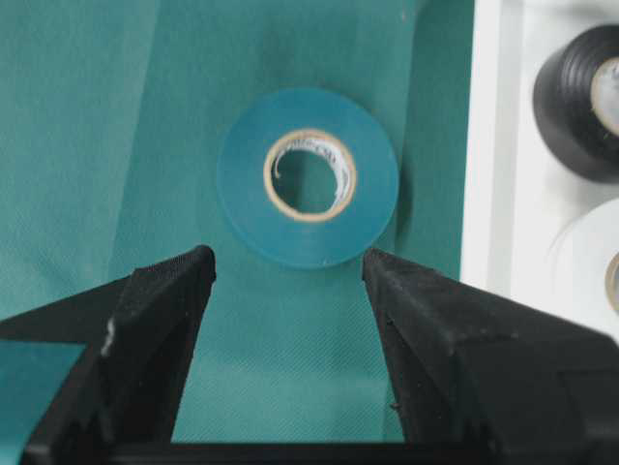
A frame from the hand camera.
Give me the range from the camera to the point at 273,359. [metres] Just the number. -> 0.251
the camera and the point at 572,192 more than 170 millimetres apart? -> yes
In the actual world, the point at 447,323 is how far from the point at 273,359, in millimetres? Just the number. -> 160
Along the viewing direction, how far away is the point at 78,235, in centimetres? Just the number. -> 24.3
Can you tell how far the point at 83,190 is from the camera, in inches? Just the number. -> 9.6
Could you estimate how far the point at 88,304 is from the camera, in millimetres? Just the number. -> 104
